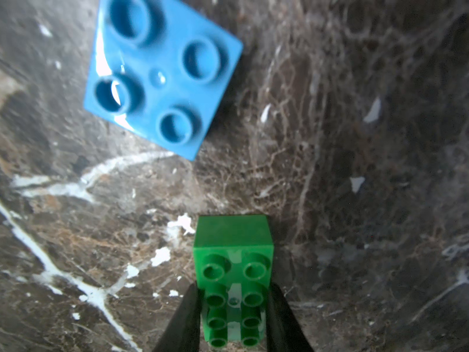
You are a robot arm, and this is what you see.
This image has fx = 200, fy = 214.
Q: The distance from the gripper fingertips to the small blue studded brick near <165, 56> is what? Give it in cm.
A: 9.3 cm, roughly.
